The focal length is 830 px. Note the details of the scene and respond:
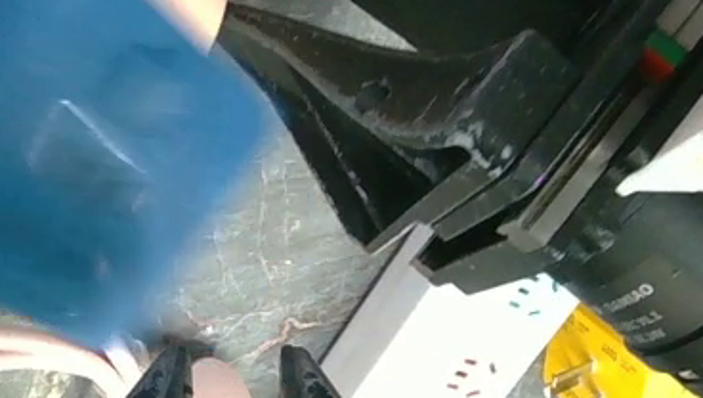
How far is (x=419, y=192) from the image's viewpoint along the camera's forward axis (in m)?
0.212

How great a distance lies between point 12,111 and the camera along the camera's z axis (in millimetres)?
134

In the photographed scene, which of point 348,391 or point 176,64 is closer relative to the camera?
point 176,64

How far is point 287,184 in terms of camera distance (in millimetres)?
287

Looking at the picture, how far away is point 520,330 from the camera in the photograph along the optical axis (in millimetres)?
342

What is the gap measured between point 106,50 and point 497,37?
0.106 meters

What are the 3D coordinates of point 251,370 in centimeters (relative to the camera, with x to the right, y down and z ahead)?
(-4.0, 6.8, 32.1)

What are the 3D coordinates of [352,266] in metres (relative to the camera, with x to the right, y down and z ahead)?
(-0.001, 0.027, 0.322)

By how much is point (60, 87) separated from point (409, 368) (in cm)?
21.5

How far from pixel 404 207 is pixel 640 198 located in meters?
0.064

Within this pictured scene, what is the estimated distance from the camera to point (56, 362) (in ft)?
0.840

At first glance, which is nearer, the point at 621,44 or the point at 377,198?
the point at 621,44

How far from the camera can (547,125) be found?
14.1 cm

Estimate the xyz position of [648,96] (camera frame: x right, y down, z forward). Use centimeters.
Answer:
(5.0, -1.7, 15.2)

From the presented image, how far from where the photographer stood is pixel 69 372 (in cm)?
26.2

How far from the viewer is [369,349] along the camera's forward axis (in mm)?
318

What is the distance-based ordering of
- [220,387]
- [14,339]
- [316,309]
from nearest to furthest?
1. [14,339]
2. [220,387]
3. [316,309]

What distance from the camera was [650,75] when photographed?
15.1 centimetres

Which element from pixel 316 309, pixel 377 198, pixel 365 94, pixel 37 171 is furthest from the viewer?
pixel 316 309

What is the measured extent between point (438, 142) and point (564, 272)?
54mm

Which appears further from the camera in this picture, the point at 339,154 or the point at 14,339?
the point at 14,339

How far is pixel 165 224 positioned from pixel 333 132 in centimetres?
7.6

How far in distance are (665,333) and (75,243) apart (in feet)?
0.399
